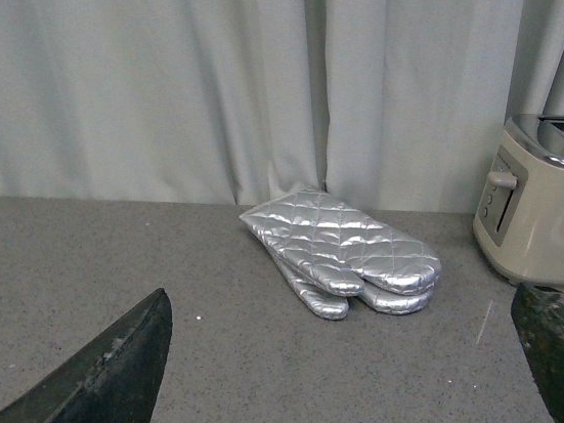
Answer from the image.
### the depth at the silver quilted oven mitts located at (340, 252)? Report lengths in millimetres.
Maybe 539 mm.

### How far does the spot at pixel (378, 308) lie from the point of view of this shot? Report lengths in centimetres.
That's 47.8 cm.

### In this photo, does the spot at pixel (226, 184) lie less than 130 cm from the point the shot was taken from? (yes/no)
yes

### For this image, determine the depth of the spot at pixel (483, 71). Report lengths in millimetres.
That's 546 mm.

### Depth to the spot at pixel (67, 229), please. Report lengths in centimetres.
I'd say 63.2 cm.

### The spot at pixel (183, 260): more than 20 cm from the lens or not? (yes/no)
yes

